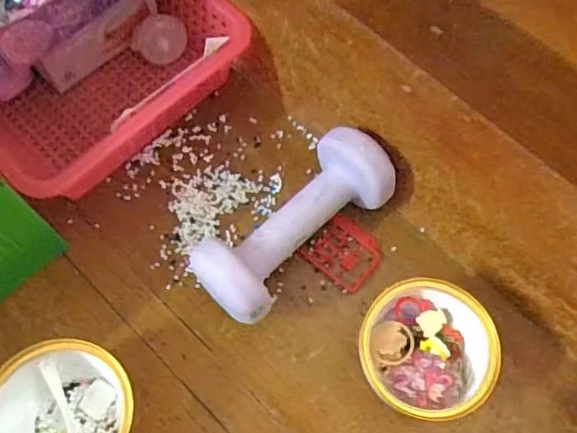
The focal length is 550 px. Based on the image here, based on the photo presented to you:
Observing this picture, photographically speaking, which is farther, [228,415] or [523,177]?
[228,415]

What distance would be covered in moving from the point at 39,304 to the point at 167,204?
136mm

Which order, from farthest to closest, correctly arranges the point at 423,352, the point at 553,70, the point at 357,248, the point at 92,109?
the point at 92,109 → the point at 357,248 → the point at 423,352 → the point at 553,70

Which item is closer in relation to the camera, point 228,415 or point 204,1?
point 228,415

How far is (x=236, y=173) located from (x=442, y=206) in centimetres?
18.7

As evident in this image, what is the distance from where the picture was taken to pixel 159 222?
486 mm

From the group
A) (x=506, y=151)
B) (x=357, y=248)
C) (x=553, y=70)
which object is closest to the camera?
(x=553, y=70)

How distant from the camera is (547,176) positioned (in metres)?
0.362

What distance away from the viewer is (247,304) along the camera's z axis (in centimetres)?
40.5

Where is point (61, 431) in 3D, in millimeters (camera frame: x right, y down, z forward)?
(-172, 163, 414)

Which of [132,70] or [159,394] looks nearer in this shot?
[159,394]

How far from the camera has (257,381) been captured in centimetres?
44.2

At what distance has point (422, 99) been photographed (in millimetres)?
399

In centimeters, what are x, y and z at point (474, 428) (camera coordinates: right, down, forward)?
(14.5, 16.5, 42.6)

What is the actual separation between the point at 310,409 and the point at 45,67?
15.59 inches

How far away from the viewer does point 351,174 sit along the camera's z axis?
43.8cm

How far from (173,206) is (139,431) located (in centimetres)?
18.9

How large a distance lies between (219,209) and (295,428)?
196 mm

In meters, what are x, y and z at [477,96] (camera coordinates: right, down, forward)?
(0.126, -0.080, 0.363)

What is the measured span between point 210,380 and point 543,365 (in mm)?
270

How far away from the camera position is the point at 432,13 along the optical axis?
353 mm

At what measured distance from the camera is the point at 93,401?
423 mm

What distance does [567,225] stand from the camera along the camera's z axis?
1.226 ft
